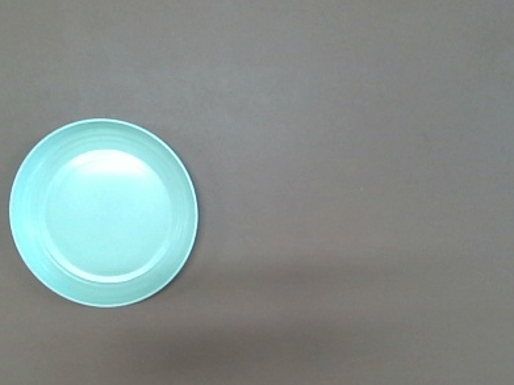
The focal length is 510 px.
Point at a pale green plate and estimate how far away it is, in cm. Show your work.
Location: (104, 212)
Endpoints: (9, 213), (199, 213)
Size in pixels = 199 − 9 = 190 px
True size ≈ 20.1 cm
Distance from the camera = focal length × true size / size in pixels = 510 × 20.1 / 190 = 54.0 cm
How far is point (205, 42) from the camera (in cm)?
52.9
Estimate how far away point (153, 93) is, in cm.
53.9
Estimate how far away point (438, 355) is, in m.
0.570
